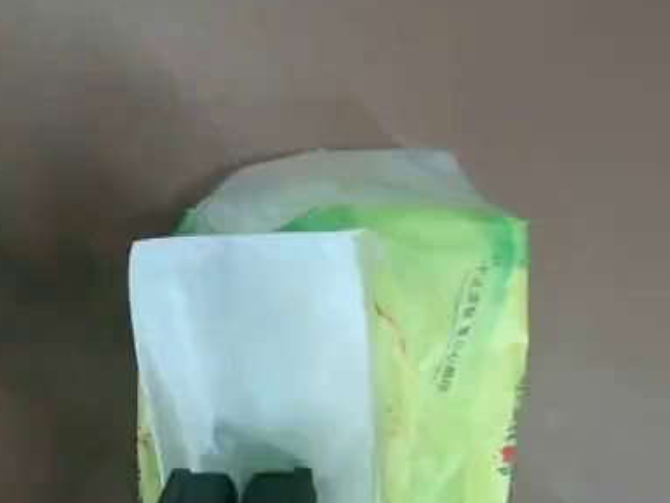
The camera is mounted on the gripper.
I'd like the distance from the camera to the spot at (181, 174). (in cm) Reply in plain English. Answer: The spot at (181, 174) sits 18.9 centimetres from the camera.
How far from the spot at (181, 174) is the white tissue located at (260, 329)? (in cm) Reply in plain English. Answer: The white tissue located at (260, 329) and the spot at (181, 174) sit about 5.9 centimetres from each other.
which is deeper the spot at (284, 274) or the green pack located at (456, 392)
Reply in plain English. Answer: Seen from the camera, of the spot at (284, 274) and the green pack located at (456, 392) the further one is the green pack located at (456, 392).
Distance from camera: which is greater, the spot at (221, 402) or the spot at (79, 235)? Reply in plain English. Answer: Between the spot at (221, 402) and the spot at (79, 235), the greater distance from the camera belongs to the spot at (79, 235).
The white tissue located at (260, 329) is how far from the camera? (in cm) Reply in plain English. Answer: From the viewpoint of this photo, the white tissue located at (260, 329) is 15.3 centimetres away.
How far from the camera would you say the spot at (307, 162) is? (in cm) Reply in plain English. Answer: The camera sees the spot at (307, 162) at a depth of 19.0 centimetres.
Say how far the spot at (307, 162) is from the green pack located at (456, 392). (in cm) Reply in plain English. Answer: The direct distance between the spot at (307, 162) and the green pack located at (456, 392) works out to 7.6 centimetres.
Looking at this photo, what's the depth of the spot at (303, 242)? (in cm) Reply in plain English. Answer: The depth of the spot at (303, 242) is 15.2 centimetres.
